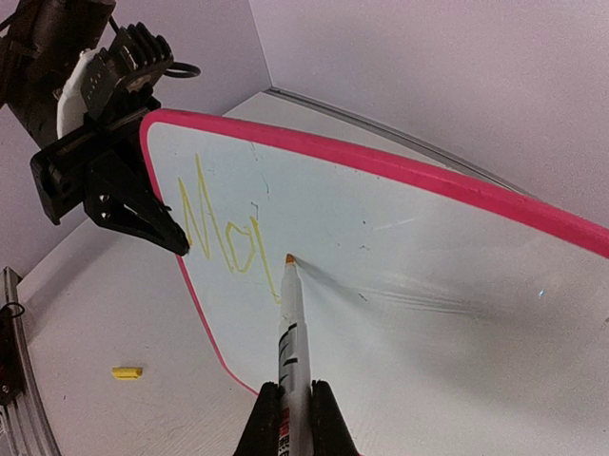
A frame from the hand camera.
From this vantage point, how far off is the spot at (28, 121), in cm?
Depth: 18.0cm.
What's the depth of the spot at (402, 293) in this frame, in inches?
Close to 4.3in.
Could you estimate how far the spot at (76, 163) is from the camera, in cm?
Roughly 16.3cm from the viewpoint.
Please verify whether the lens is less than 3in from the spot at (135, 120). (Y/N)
N.
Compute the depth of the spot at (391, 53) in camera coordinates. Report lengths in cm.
The depth is 46.1cm.
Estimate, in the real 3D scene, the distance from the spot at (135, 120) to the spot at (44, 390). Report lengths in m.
Roughly 0.452m in a straight line.
